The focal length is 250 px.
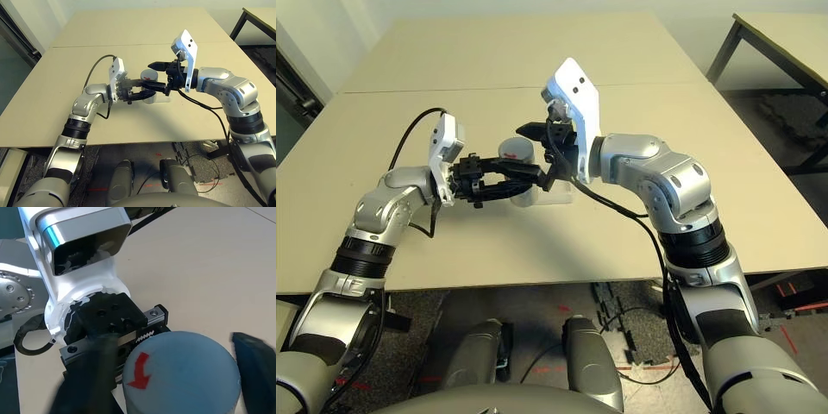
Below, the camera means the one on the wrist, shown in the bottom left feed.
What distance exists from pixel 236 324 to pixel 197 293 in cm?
9.8

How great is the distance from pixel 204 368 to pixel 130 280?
1.317 ft

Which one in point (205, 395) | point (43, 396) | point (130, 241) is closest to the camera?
point (205, 395)

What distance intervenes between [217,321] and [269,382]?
324 mm

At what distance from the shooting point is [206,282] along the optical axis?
0.473m

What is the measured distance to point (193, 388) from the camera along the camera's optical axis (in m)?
0.101

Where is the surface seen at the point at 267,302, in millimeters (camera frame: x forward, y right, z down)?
(415, 220, -13)

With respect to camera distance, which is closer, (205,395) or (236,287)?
(205,395)

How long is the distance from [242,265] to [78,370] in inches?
19.20

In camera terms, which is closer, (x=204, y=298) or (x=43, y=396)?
(x=43, y=396)

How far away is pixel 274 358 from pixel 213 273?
1.380 ft

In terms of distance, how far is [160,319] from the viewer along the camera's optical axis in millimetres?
159

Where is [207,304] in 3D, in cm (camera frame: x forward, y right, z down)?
(42.6, 12.0, -0.9)

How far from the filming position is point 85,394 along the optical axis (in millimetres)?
82

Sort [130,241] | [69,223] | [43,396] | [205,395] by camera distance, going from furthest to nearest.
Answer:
1. [130,241]
2. [43,396]
3. [69,223]
4. [205,395]

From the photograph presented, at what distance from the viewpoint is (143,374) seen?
0.110 meters

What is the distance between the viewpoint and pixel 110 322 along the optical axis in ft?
0.490

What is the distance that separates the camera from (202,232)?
0.624 meters

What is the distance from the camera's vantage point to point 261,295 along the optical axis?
43.1cm

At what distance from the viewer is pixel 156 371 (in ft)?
0.362

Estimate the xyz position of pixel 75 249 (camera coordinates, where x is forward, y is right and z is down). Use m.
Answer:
(0.140, -0.033, -0.032)

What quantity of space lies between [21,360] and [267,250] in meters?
0.521

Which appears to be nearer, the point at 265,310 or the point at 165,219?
the point at 265,310
